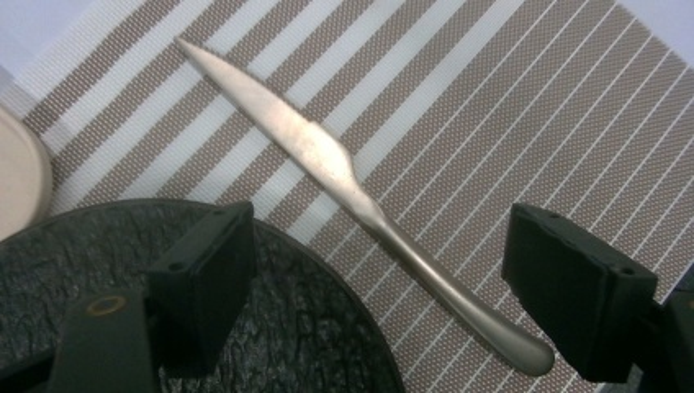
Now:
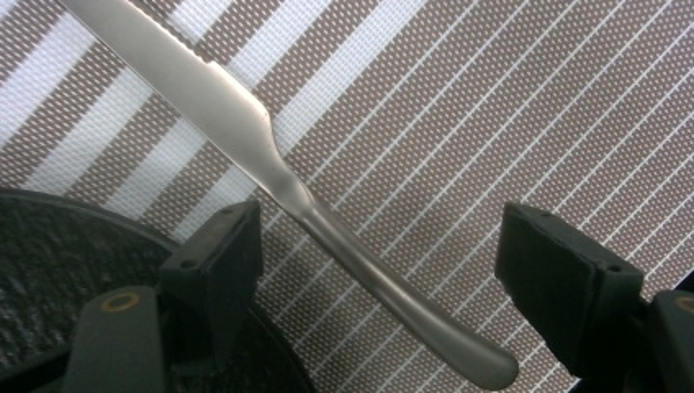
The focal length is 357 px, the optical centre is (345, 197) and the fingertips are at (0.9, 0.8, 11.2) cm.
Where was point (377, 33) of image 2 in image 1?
[421, 101]
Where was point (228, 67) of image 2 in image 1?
[321, 125]
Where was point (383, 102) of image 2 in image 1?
[428, 146]
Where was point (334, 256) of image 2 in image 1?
[397, 260]
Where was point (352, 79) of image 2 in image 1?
[406, 131]
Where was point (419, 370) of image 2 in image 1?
[471, 360]
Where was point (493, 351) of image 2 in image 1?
[532, 342]
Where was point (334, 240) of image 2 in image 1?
[397, 247]
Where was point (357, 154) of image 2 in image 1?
[412, 183]
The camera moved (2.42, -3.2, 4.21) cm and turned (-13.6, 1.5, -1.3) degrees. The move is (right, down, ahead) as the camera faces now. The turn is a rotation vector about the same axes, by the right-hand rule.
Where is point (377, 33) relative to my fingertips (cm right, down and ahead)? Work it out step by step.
In image 1: (421, 101)
Lens distortion: small
Without the rotation = (421, 101) rotated by (13.6, -1.5, 1.3) degrees = (422, 5)
Parallax in x = 422 - 377 = 45 px
Pixels from centre = 422 - 345 = 77 px
Depth = (focal length * move right - pixels from centre * move ahead) / parallax = (357 * 2.42 - 77 * 4.21) / 45 = (863.94 - 324.17) / 45 = 539.77 / 45 = 12.0 cm
Right of the camera = (x - centre x) * depth / focal length = (377 - 345) * 12.0 / 357 = 1.1 cm
Down from the camera = (y - centre y) * depth / focal length = (33 - 197) * 12.0 / 357 = -5.5 cm
Offset = (right, down, depth) - fingertips = (1.1, -5.5, 12.0) - (0.9, 0.8, 11.2) = (0.2, -6.3, 0.8) cm
Would the fingertips close on that exact spot? no
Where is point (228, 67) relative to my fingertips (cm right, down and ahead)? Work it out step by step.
In image 1: (321, 125)
Lens distortion: small
Without the rotation = (321, 125) rotated by (13.6, -1.5, 1.3) degrees = (312, 30)
Parallax in x = 312 - 228 = 84 px
Pixels from centre = 312 - 345 = -33 px
Depth = (focal length * move right - pixels from centre * move ahead) / parallax = (357 * 2.42 - (-33) * 4.21) / 84 = (863.94 - (-138.93)) / 84 = 1002.87 / 84 = 11.9 cm
Right of the camera = (x - centre x) * depth / focal length = (228 - 345) * 11.9 / 357 = -3.9 cm
Down from the camera = (y - centre y) * depth / focal length = (67 - 197) * 11.9 / 357 = -4.3 cm
Offset = (right, down, depth) - fingertips = (-3.9, -4.3, 11.9) - (0.9, 0.8, 11.2) = (-4.8, -5.1, 0.7) cm
Would the fingertips close on that exact spot? no
